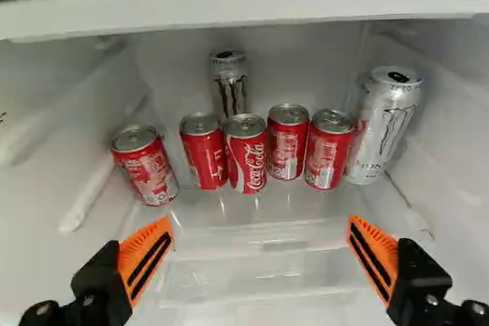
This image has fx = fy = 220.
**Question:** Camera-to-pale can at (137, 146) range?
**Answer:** 26.0 centimetres

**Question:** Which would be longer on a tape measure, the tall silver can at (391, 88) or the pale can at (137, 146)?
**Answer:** the tall silver can

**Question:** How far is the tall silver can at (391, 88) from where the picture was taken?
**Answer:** 24.2 centimetres

